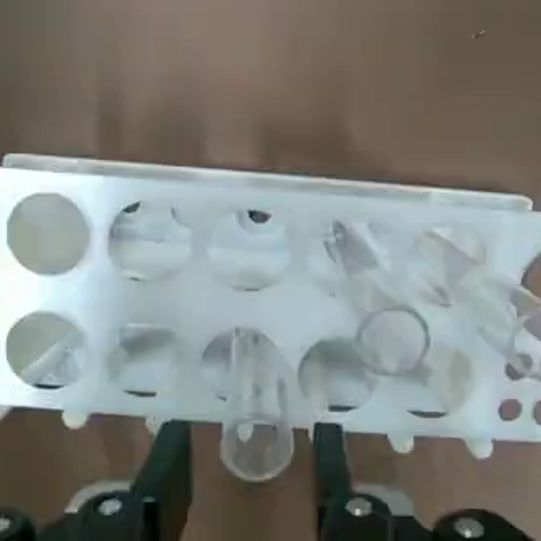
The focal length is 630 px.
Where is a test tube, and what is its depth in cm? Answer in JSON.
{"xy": [257, 444], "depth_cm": 15.4}
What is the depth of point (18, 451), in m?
0.288
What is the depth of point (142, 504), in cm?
11.3
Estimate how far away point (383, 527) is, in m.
0.102
